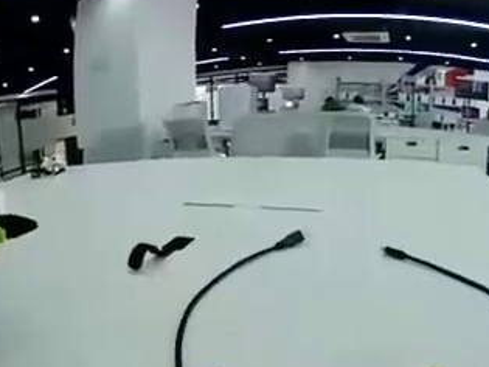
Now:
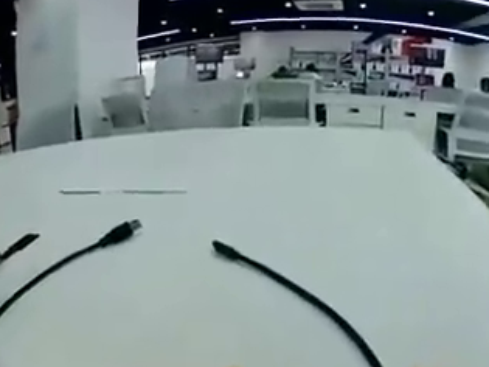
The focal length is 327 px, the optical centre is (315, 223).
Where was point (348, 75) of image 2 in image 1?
[394, 107]
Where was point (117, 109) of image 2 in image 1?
[179, 132]
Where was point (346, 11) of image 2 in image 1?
[392, 43]
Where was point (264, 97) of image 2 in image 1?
[334, 128]
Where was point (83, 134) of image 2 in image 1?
[147, 154]
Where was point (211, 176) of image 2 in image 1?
[336, 199]
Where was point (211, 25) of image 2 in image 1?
[260, 54]
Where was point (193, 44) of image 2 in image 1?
[242, 72]
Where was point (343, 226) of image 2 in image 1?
[465, 239]
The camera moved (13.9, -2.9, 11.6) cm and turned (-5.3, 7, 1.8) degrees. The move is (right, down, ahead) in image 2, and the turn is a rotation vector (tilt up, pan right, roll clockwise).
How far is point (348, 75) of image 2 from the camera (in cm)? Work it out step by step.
Same point in image 1: (394, 107)
Lens distortion: too large to triangulate
Depth by eye ≈ 546.0 cm
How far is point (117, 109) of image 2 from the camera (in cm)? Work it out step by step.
Same point in image 1: (179, 132)
Lens distortion: too large to triangulate
Depth by eye ≈ 226.9 cm
